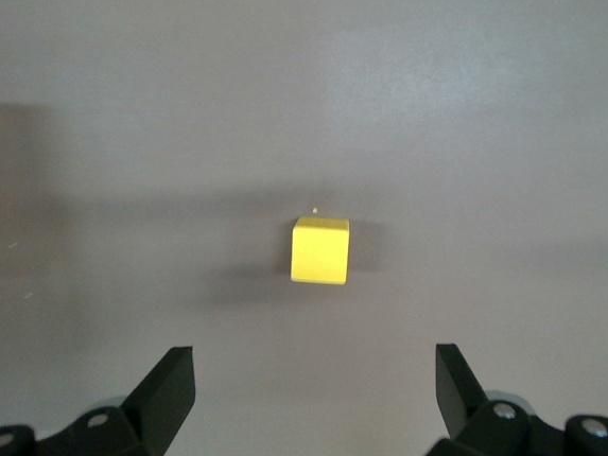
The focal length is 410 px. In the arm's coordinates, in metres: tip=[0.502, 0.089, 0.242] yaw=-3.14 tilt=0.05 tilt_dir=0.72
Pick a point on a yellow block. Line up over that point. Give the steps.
Yellow block: at (319, 238)
Spot straight below the gripper: (336, 240)
Error right in the image: about -0.014 m
Error up in the image: about 0.002 m
Image right, in the arm's axes = (cos(yaw), sin(yaw)) = (cos(-3.14), sin(-3.14)) = (-1.000, -0.002)
Image up, in the arm's axes = (-sin(yaw), cos(yaw)) = (0.002, -1.000)
Move = error right * image right + error up * image up = -0.014 * (-1.000, -0.002) + 0.002 * (0.002, -1.000) = (0.014, -0.002) m
New position = tip + move = (0.502, 0.089) + (0.014, -0.002) = (0.516, 0.087) m
Length of the move = sqrt(0.014^2 + (-0.002)^2) = 0.014 m
Lined up before moving (within 0.02 m)? 0.014 < 0.02, so yes
